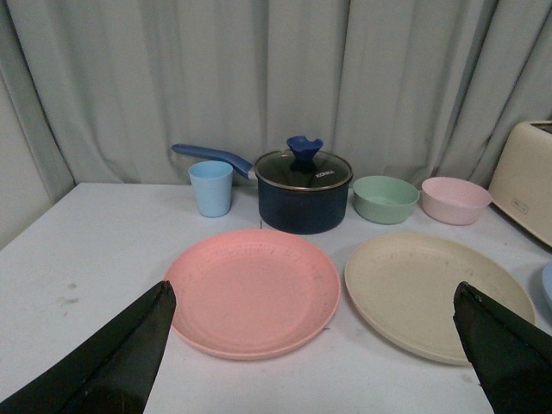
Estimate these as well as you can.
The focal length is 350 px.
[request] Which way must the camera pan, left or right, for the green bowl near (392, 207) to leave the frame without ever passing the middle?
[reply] left
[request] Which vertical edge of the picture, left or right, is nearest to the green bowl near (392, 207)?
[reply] right
